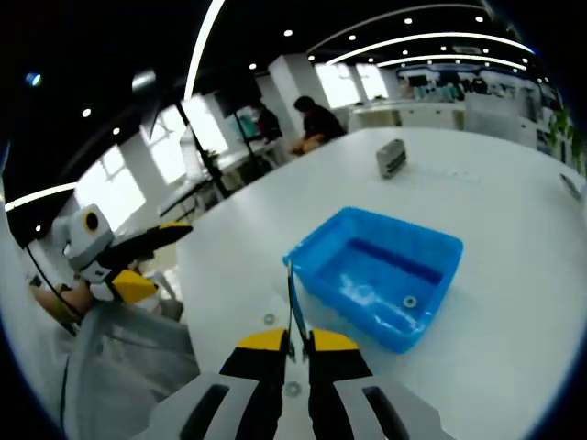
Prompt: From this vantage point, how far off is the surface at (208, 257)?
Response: 40.7 cm.

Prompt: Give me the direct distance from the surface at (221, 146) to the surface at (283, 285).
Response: 412.3 cm.

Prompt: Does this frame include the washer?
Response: Yes.

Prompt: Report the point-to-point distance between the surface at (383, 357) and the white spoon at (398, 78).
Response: There isn't a white spoon in this view.

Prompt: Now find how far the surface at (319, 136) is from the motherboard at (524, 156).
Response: I can't spot any motherboard.

